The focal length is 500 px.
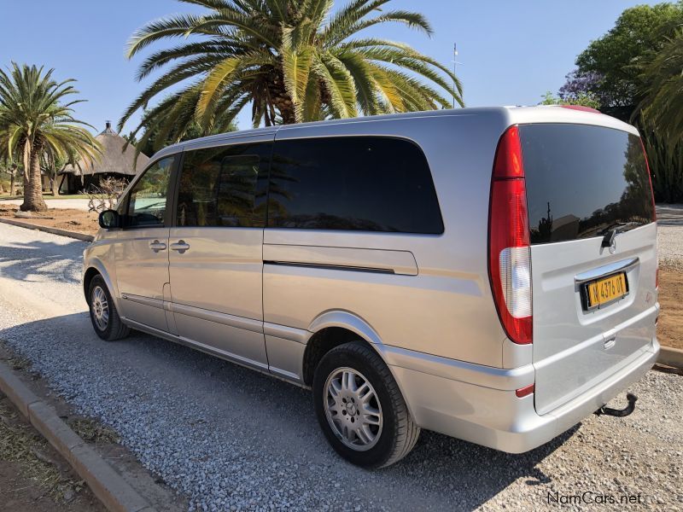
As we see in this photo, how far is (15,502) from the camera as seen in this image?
9.40 ft

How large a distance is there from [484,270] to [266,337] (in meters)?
1.73

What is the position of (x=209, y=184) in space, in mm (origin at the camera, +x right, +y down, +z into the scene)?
(-1062, -574, 4066)

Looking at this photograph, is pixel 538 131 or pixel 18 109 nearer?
pixel 538 131

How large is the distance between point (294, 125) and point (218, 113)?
337 inches

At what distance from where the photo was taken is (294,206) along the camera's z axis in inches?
130

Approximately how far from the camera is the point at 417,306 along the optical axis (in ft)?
8.48

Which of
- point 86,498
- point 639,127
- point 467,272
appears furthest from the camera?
point 639,127

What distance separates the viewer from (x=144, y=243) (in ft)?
15.4

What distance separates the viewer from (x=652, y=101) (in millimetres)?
16172

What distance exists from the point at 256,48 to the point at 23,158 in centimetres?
1974

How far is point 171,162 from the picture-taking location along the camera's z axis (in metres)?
4.56

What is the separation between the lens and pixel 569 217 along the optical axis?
2568 millimetres

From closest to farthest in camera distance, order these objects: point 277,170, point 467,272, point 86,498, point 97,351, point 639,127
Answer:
point 467,272
point 86,498
point 277,170
point 97,351
point 639,127

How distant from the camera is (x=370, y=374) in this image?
2.85m

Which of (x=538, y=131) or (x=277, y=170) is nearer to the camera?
(x=538, y=131)

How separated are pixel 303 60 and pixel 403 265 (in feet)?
23.2

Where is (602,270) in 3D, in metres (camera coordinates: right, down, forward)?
(1.42, 0.08, 2.75)

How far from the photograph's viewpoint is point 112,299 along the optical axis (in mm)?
5348

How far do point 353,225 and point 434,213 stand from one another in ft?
1.83

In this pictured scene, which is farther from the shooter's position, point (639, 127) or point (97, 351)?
point (639, 127)

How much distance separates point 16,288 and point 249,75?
5.71 meters

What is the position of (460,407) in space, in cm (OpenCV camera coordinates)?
(59, 75, 250)
